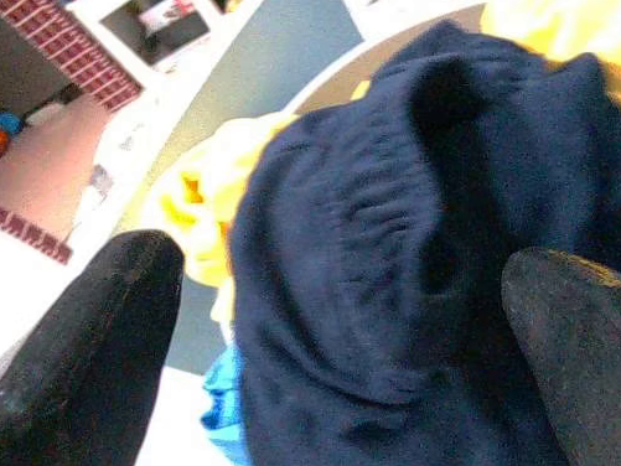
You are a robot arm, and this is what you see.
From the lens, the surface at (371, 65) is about 398 mm away.
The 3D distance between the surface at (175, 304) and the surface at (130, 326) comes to 25 mm.
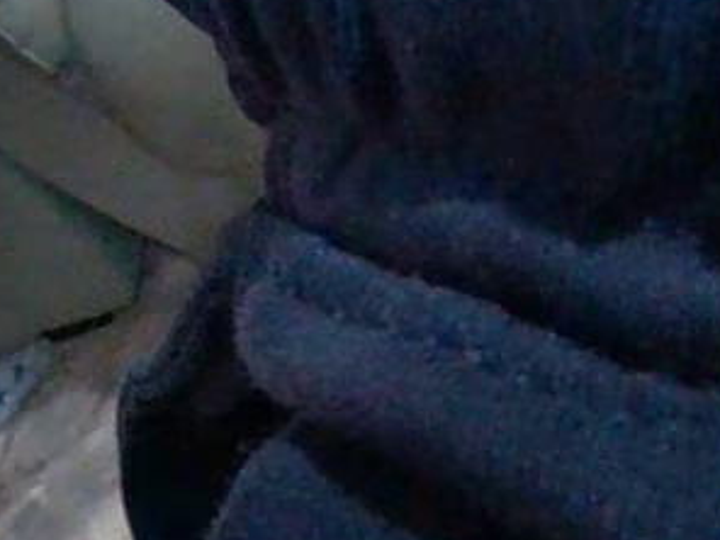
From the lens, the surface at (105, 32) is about 826 mm away.
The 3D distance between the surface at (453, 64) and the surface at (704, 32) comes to 15 mm.
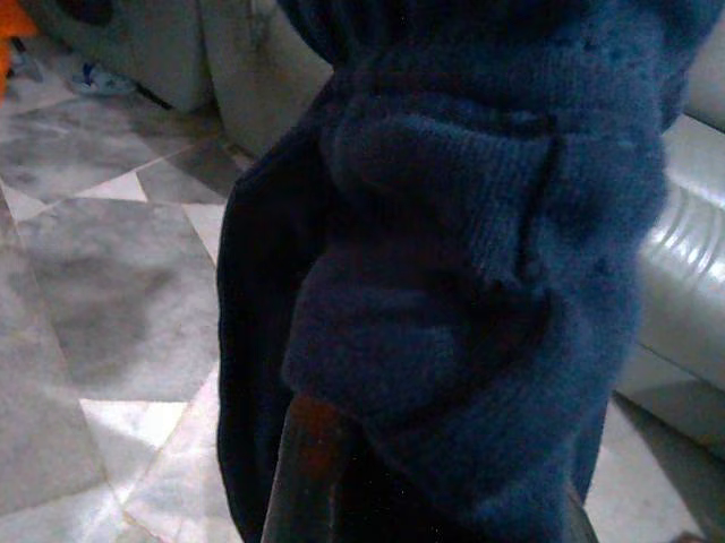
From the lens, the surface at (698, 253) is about 694 mm away.
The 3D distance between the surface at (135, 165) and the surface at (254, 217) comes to 1083 mm.
